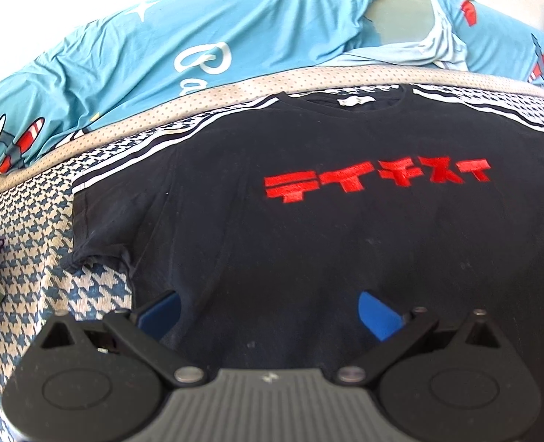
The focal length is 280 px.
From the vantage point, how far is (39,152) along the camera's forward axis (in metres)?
0.314

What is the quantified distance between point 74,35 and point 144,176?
29.1 cm

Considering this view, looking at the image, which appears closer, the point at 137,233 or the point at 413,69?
the point at 137,233

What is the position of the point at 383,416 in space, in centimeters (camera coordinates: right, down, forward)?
(2.4, 4.1, 4.3)

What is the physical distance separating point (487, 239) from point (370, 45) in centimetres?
31.8

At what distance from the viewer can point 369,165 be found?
0.218 metres

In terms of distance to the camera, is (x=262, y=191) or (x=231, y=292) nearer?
(x=231, y=292)

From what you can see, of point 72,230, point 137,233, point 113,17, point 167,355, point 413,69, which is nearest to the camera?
point 167,355

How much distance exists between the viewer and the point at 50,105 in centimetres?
28.9

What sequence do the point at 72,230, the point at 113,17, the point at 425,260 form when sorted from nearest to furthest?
the point at 425,260, the point at 72,230, the point at 113,17

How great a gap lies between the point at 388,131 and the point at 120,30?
36.5cm

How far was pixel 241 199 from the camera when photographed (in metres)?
0.211

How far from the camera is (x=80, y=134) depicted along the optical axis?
0.310m

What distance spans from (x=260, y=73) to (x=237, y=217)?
9.20 inches

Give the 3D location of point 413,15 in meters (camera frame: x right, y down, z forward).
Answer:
(0.223, -0.327, 0.299)

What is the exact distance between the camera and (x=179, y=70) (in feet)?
1.035

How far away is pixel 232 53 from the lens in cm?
31.6

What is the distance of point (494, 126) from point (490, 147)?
0.055 meters

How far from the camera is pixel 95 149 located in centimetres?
31.6

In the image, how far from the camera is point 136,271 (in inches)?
6.96

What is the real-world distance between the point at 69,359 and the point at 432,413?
0.091 meters

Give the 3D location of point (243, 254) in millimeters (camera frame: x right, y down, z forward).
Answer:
(-19, 22, 181)

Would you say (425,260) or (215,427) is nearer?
(215,427)
